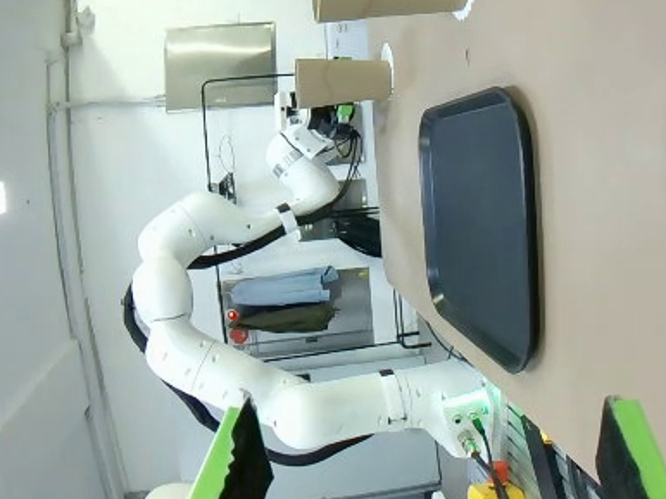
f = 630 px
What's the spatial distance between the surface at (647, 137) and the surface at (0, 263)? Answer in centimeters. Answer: 345.0 centimeters.
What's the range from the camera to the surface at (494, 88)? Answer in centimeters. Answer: 53.6 centimeters.
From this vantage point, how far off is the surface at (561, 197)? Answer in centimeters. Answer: 45.6 centimeters.
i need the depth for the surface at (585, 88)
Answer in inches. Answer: 15.7 inches.
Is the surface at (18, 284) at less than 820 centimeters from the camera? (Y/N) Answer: Y.
